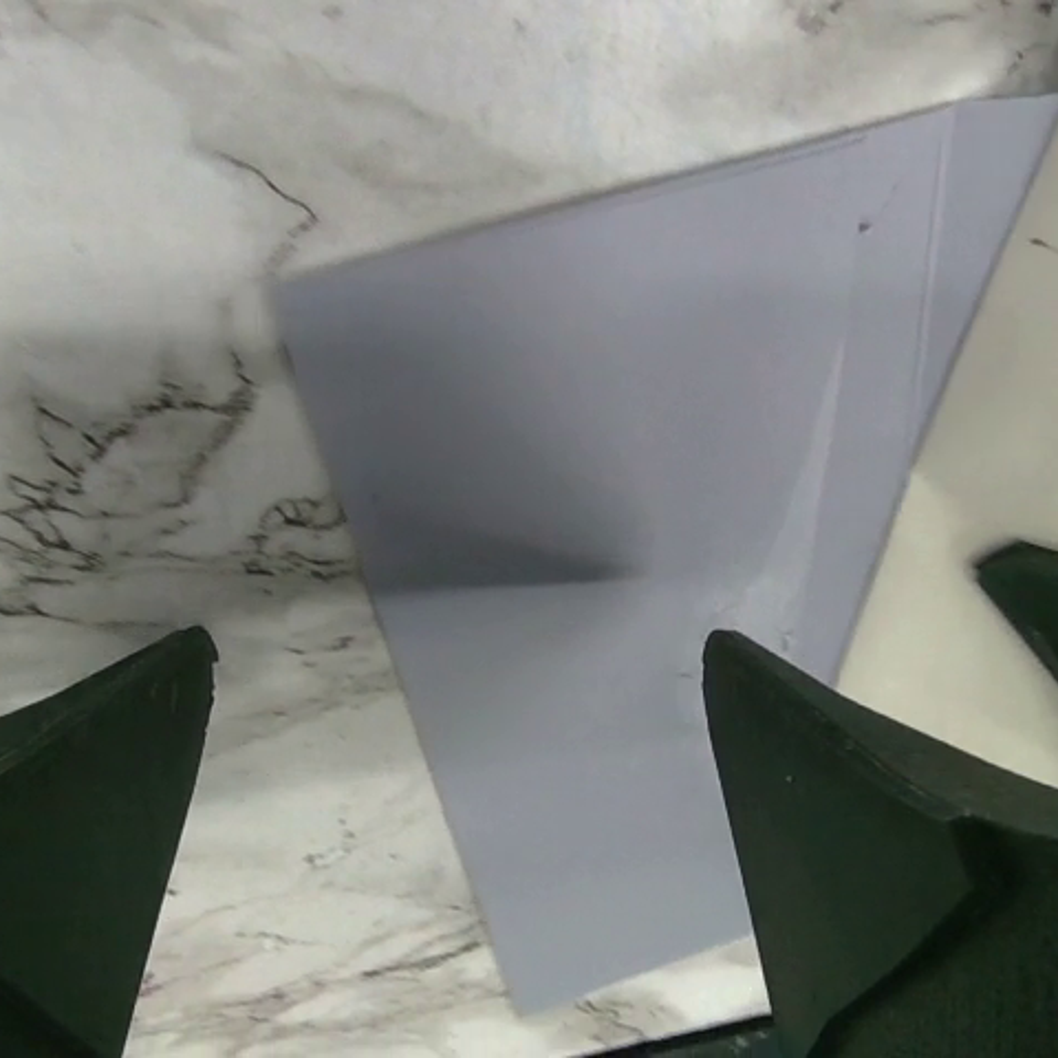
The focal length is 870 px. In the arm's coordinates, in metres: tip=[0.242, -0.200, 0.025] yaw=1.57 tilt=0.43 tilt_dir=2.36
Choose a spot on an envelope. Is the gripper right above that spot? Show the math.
Envelope: pixel (622, 419)
Where the gripper would land: (434, 600)
Offset right in the image ≈ 0.035 m
Offset up in the image ≈ 0.032 m
Image right, in the arm's axes = (cos(yaw), sin(yaw)) = (cos(1.57), sin(1.57)) = (0.001, 1.000)
Image up, in the arm's axes = (-sin(yaw), cos(yaw)) = (-1.000, 0.001)
Move = offset right * image right + offset up * image up = 0.035 * (0.001, 1.000) + 0.032 * (-1.000, 0.001) = (-0.032, 0.035) m
Goal = tip + move = (0.242, -0.200) + (-0.032, 0.035) = (0.210, -0.165) m
Length of the move = sqrt((-0.032)^2 + 0.035^2) = 0.047 m
Lined up (within 0.02 m)? 0.047 >= 0.02, so no
